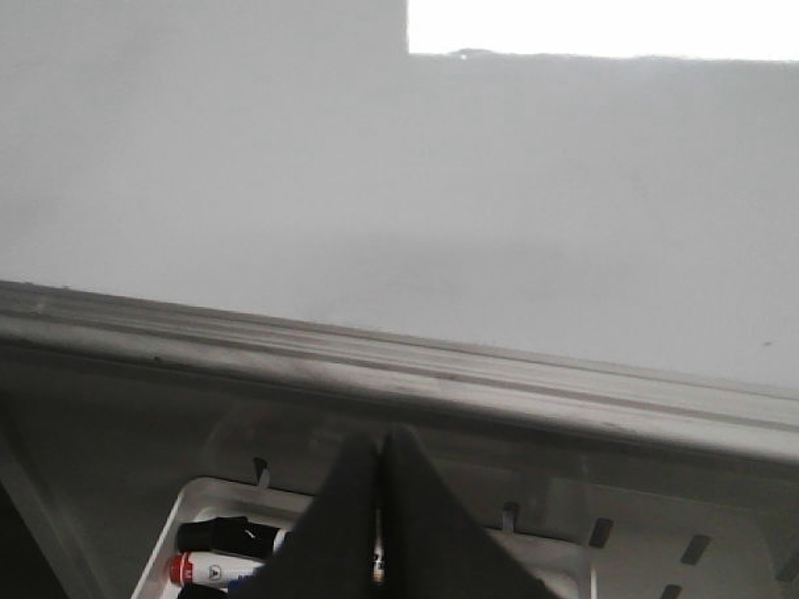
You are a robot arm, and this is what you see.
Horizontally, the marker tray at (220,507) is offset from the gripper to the left.
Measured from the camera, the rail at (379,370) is 190 millimetres away.
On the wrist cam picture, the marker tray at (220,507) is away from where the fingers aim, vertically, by 139 millimetres down.
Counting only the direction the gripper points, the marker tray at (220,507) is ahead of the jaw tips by 170 millimetres.
